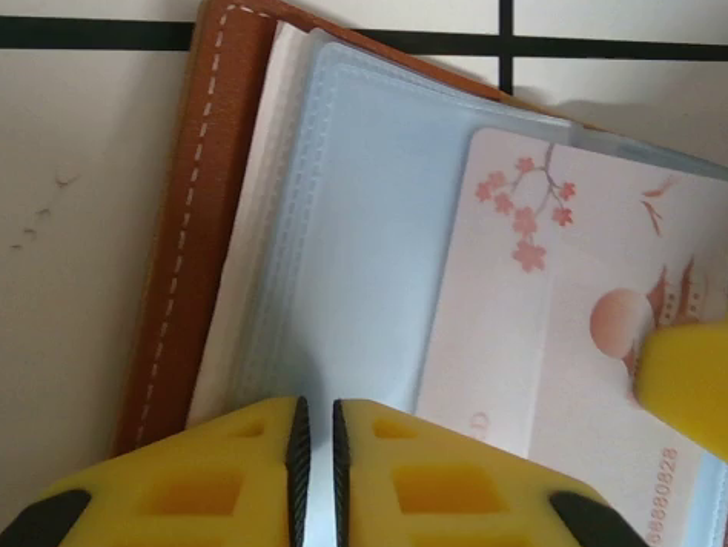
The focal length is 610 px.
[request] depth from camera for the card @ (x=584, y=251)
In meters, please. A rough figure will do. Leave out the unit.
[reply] 0.11
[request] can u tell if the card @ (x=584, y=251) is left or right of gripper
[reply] right
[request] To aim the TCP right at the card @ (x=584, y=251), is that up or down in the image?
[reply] up
